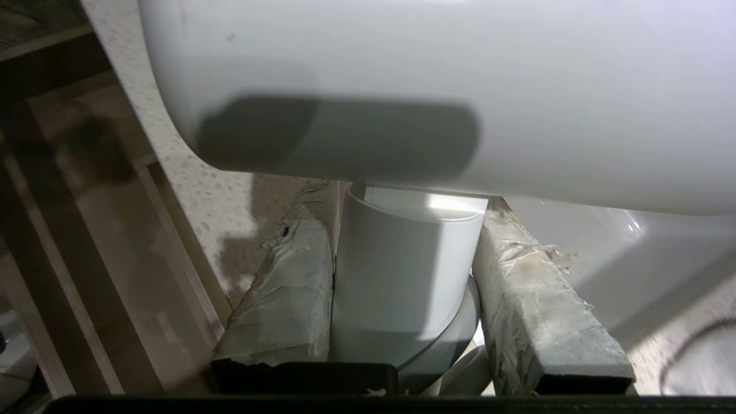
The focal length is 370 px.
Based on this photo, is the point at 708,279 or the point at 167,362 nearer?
the point at 708,279

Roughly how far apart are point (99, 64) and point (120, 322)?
509 mm

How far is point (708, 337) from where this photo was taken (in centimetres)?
39.4

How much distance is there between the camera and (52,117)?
2.370 ft

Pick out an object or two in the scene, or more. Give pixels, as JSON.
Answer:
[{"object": "hair dryer", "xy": [437, 86]}]

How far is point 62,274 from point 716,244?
3.255ft

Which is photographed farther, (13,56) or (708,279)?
(13,56)

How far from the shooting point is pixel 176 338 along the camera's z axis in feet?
2.343

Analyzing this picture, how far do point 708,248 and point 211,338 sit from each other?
81.5 cm

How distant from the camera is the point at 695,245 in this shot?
1.566 feet

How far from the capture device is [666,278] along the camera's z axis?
447 millimetres

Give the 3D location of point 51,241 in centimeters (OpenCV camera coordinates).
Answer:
(-57.8, 5.7, 66.1)

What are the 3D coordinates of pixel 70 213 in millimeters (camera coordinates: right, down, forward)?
(-573, 8, 697)

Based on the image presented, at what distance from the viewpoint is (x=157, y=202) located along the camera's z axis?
0.738 meters

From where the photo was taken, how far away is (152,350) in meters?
0.702

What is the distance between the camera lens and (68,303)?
0.632 meters

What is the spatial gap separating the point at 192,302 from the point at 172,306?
0.038 metres
